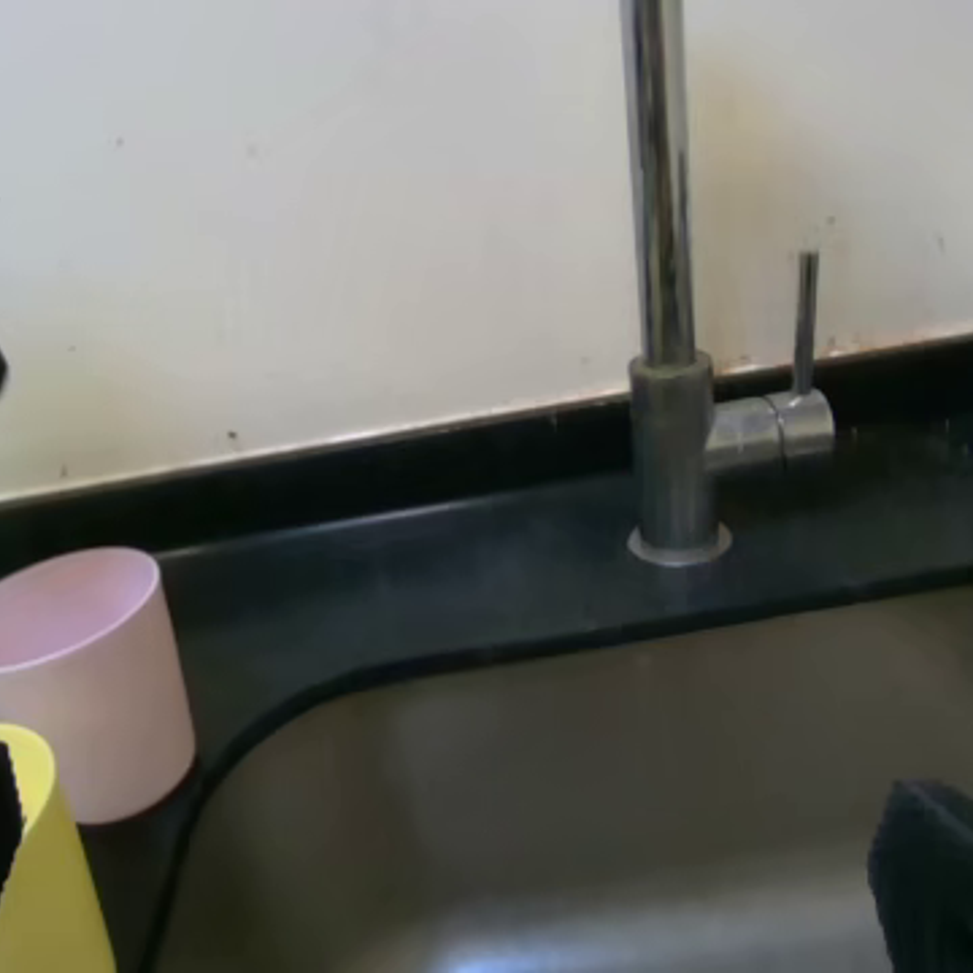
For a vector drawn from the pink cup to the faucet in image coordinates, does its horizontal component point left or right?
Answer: right
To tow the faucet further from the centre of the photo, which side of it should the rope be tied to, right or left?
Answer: right
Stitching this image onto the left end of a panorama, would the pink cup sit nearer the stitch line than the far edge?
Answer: no
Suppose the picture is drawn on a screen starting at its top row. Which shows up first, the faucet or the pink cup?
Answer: the faucet
